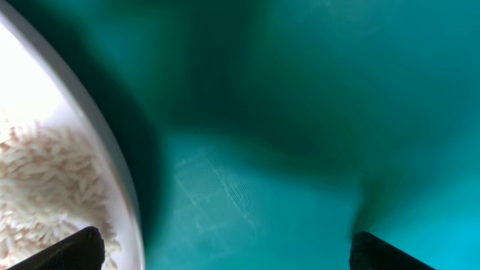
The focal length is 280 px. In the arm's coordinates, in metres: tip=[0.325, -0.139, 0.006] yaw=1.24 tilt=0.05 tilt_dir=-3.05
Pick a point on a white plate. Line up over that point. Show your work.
White plate: at (33, 74)
Where the gripper would land: (226, 227)
Error right in the picture ≈ -0.053 m
Error up in the picture ≈ 0.057 m
Picture right, in the arm's axes = (cos(yaw), sin(yaw)) = (cos(1.24), sin(1.24)) = (0.325, 0.946)
Picture up, in the arm's axes = (-sin(yaw), cos(yaw)) = (-0.946, 0.325)
Move = error right · picture right + error up · picture up = -0.053 · (0.325, 0.946) + 0.057 · (-0.946, 0.325) = (-0.071, -0.032) m
New position = tip + move = (0.325, -0.139) + (-0.071, -0.032) = (0.254, -0.171) m
Length of the move = √((-0.071)² + (-0.032)²) = 0.078 m
Already lined up (within 0.02 m)? 0.078 ≥ 0.02, so no
